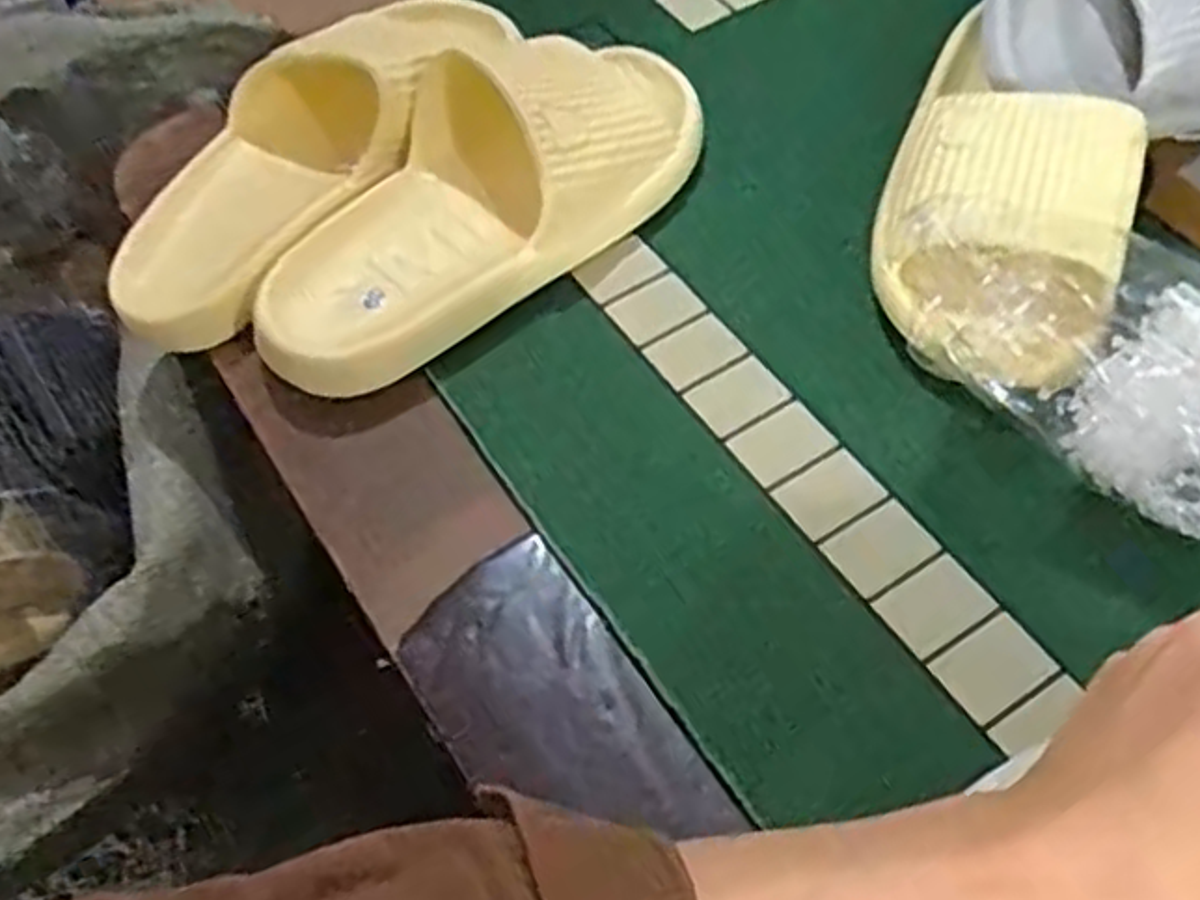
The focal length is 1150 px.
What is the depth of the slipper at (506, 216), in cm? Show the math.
Edges: (258, 355), (690, 80)
Real size parallel to the image plane ≈ 23.4 cm
Size in the image = √((690 − 258)² + (355 − 80)²) = 512 px
Depth = focal length × real size ÷ size in the image = 1150 × 23.4 ÷ 512 = 52.6 cm
